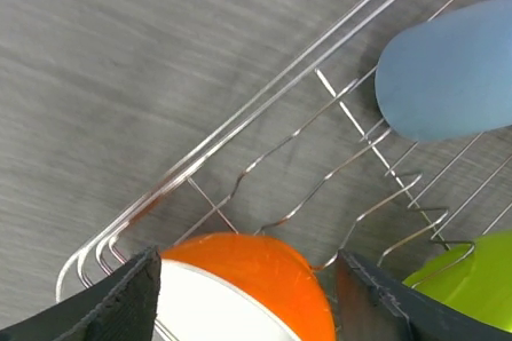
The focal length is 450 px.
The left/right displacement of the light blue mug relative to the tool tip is 114 mm right.
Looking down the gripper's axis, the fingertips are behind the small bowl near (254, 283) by 16 mm.
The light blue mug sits 211 mm from the camera.
